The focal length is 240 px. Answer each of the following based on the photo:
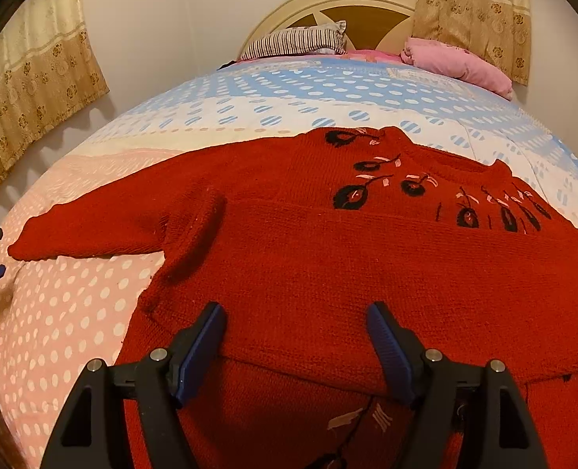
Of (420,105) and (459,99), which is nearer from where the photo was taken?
(420,105)

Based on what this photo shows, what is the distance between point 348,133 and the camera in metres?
0.236

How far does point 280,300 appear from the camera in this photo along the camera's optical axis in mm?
112

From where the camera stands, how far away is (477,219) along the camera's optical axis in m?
0.140

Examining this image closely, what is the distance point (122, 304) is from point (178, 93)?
785mm

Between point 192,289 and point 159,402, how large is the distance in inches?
3.06

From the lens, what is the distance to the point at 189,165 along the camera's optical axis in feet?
0.766

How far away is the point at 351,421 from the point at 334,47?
1.513m

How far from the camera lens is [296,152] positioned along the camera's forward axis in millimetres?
219

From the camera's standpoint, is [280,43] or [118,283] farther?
[280,43]

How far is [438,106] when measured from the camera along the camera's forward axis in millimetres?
363

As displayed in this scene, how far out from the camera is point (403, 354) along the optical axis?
68mm

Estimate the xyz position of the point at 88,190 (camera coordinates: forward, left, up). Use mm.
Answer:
(267, 302, 69)

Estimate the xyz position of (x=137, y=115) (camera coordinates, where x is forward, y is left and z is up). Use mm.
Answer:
(528, 433, 340)

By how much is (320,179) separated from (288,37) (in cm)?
144.5

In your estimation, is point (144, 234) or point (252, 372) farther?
point (144, 234)

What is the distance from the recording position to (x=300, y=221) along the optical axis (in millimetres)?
145
